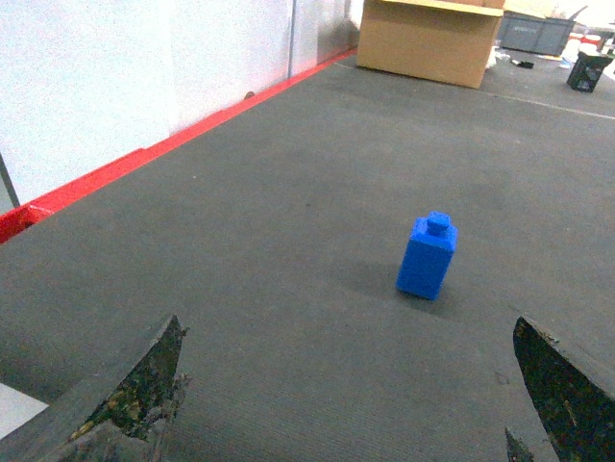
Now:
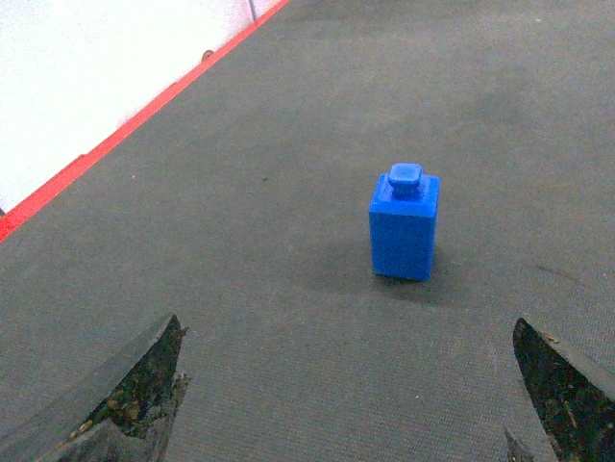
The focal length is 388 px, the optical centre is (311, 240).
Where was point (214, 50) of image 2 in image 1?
[256, 93]
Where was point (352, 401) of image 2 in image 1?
[380, 366]
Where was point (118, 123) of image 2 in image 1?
[173, 131]
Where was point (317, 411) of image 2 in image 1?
[355, 368]
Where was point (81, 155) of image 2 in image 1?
[141, 148]
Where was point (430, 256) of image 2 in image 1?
[442, 281]
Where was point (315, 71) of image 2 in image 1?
[344, 133]
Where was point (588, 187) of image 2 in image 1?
[546, 264]
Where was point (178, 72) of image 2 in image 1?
[226, 103]
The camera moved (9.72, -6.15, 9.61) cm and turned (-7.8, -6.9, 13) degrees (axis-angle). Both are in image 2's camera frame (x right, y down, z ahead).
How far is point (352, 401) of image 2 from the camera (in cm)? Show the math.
Same point in image 1: (380, 366)
Lens distortion: small
With the camera's turn undone = (380, 366) rotated by (7.8, 6.9, -13) degrees = (447, 289)
Parallax in y = 289 - 401 = -112 px
Pixels from centre = 289 - 240 = 49 px
Depth = (focal length * move down - pixels from centre * move ahead) / parallax = (388 * (-6.15) - 49 * 9.61) / (-112) = (-2386.2 - 470.89) / (-112) = -2857.09 / (-112) = 25.5 cm
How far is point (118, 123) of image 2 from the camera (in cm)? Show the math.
Same point in image 1: (173, 131)
Lens distortion: small
With the camera's turn undone = (173, 131) rotated by (7.8, 6.9, -13) degrees = (192, 107)
Parallax in x = 192 - 118 = 74 px
Pixels from centre = 192 - 311 = -119 px
Depth = (focal length * move right - pixels from centre * move ahead) / parallax = (388 * 9.72 - (-119) * 9.61) / 74 = (3771.36 - (-1143.59)) / 74 = 4914.95 / 74 = 66.4 cm
